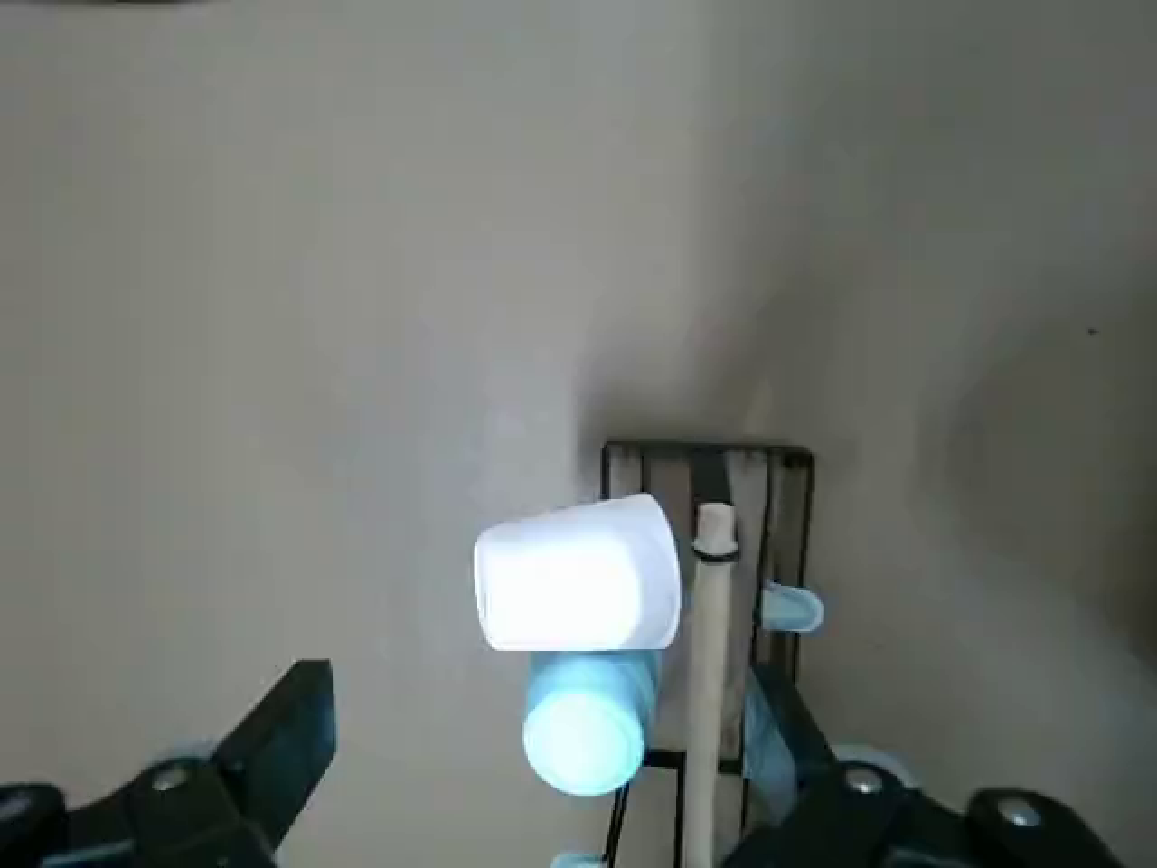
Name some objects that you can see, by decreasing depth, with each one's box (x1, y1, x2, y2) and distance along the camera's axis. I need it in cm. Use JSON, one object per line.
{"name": "black metal rack", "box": [600, 439, 815, 868], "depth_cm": 44.7}
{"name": "light blue cup", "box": [522, 651, 660, 796], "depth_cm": 31.5}
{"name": "white plastic cup", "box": [474, 494, 682, 651], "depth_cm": 30.6}

